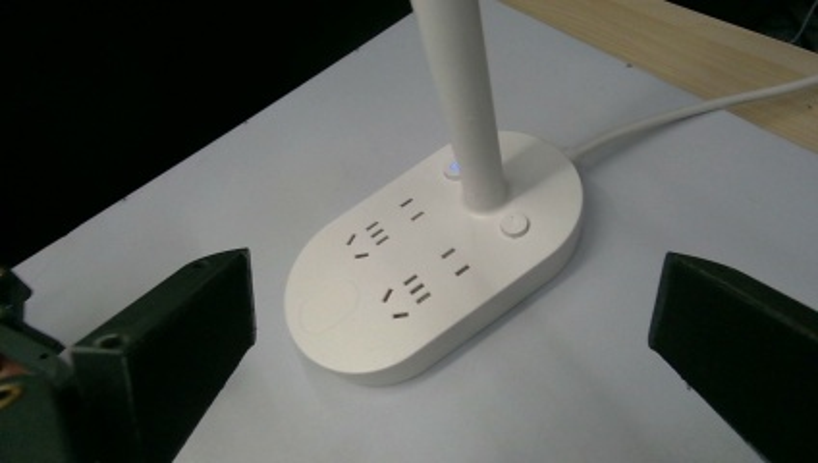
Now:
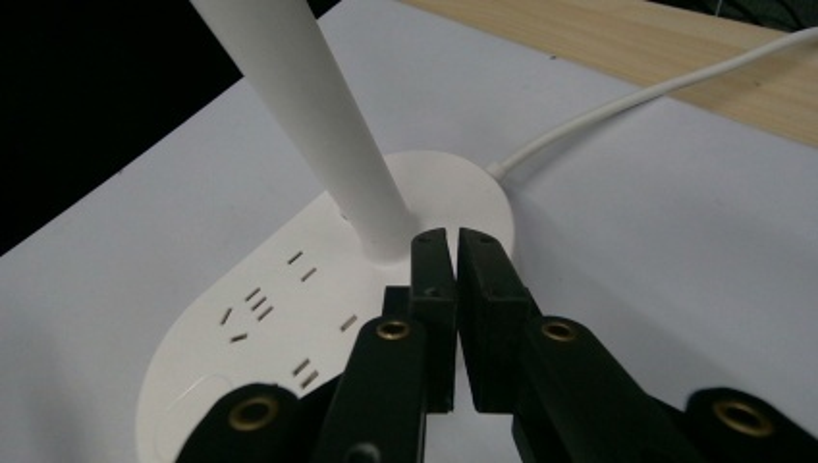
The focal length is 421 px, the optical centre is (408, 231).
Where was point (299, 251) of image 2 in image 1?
[410, 198]
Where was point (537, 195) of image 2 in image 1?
[600, 179]
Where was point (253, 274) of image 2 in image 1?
[372, 211]
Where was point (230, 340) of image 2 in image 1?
[355, 256]
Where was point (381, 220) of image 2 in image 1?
[486, 180]
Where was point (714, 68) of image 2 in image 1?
[772, 90]
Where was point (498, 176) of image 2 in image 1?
[573, 159]
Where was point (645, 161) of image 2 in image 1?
[696, 161]
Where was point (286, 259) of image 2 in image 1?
[399, 203]
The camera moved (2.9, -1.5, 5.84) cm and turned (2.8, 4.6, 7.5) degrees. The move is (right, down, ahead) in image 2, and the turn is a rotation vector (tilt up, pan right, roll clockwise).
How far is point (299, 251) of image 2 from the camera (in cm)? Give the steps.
Same point in image 1: (410, 198)
Lens distortion: small
Corrected for the turn = (410, 198) rotated by (-2.8, -4.6, -7.5) degrees = (373, 221)
Parallax in x = 373 - 299 = 74 px
Pixels from centre = 373 - 408 = -35 px
Depth = (focal length × move right - pixels from centre × move ahead) / parallax = (421 × 2.9 - (-35) × 5.84) / 74 = (1220.9 - (-204.4)) / 74 = 1425.3 / 74 = 19.3 cm
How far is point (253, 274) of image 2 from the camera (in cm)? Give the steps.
Same point in image 1: (372, 211)
Lens distortion: small
Corrected for the turn = (372, 211) rotated by (-2.8, -4.6, -7.5) degrees = (337, 239)
Parallax in x = 337 - 253 = 84 px
Pixels from centre = 337 - 408 = -71 px
Depth = (focal length × move right - pixels from centre × move ahead) / parallax = (421 × 2.9 - (-71) × 5.84) / 84 = (1220.9 - (-414.64)) / 84 = 1635.54 / 84 = 19.5 cm
